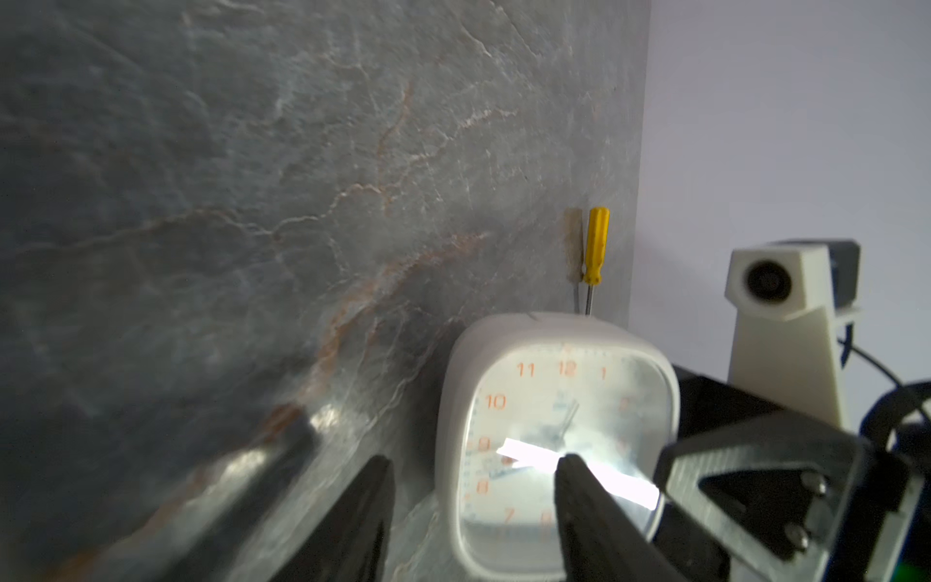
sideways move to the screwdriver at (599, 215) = 4.6 inches to the right.
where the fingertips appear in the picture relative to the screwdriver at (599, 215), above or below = Below.
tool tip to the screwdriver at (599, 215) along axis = 9.0 inches.
